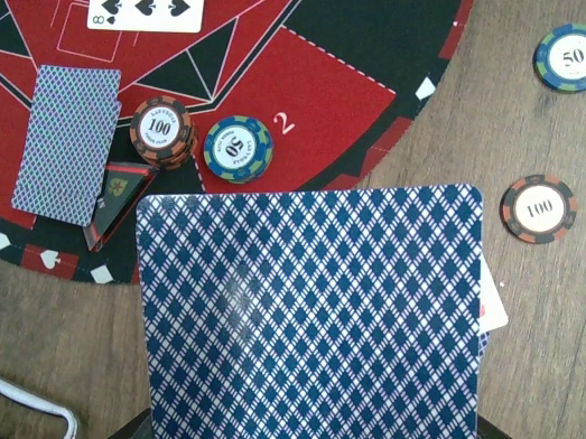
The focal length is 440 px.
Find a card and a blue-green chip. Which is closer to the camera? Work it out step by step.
Card: pixel (126, 21), depth ≈ 29.8 cm
Blue-green chip: pixel (238, 150), depth ≈ 26.6 cm
Depths: 26.6 < 29.8
Closer: blue-green chip
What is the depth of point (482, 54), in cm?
26.1
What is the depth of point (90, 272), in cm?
29.4
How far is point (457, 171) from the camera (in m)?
0.260
